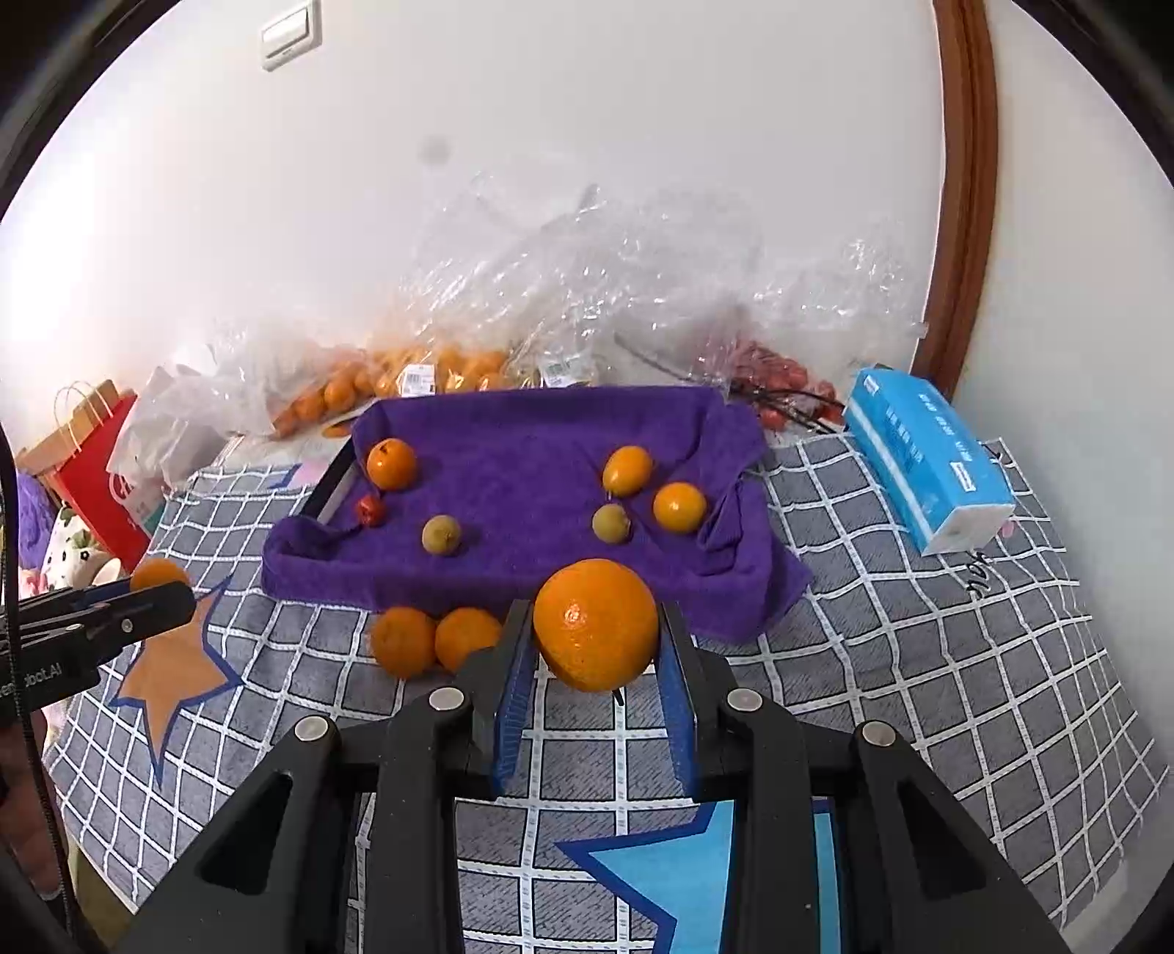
the smaller orange seen at (679,505) grip opening (mm) ... 33
real distance the small orange seen at (467,630) to the smaller orange seen at (679,505) (mm) ... 150
